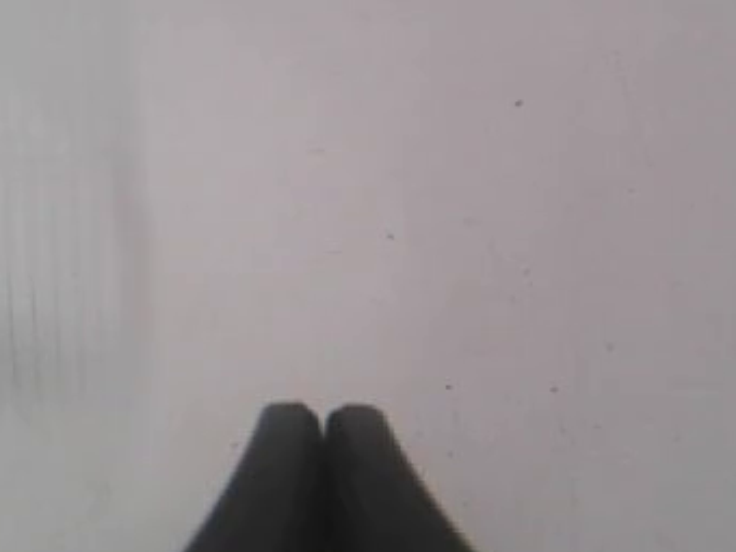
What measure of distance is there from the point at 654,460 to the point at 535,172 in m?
0.080

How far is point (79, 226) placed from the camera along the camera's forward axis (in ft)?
0.929

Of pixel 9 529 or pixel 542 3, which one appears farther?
pixel 9 529

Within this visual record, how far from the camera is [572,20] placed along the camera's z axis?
266mm

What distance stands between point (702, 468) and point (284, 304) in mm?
115

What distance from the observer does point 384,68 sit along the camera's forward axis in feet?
0.888

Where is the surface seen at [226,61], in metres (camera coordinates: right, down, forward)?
(-0.037, -0.056, 0.273)

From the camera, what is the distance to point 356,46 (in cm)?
27.0

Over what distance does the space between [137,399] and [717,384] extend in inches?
5.95

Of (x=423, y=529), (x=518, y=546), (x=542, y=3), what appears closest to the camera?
(x=423, y=529)

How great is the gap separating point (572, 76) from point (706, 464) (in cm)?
10.4

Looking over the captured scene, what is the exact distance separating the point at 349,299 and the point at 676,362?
84 millimetres

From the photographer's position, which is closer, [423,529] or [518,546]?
[423,529]

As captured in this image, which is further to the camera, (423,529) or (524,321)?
(524,321)

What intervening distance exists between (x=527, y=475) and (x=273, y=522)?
0.662 feet

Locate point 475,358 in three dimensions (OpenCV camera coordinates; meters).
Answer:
(0.028, 0.021, 0.281)

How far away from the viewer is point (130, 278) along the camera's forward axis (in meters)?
0.284

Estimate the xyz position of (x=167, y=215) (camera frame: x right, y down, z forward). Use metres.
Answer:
(-0.053, -0.016, 0.281)

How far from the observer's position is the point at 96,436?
0.958ft

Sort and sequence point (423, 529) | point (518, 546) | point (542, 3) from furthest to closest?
1. point (518, 546)
2. point (542, 3)
3. point (423, 529)

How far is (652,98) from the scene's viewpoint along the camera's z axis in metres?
0.268

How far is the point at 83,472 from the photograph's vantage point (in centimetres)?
29.4

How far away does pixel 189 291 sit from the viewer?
284mm
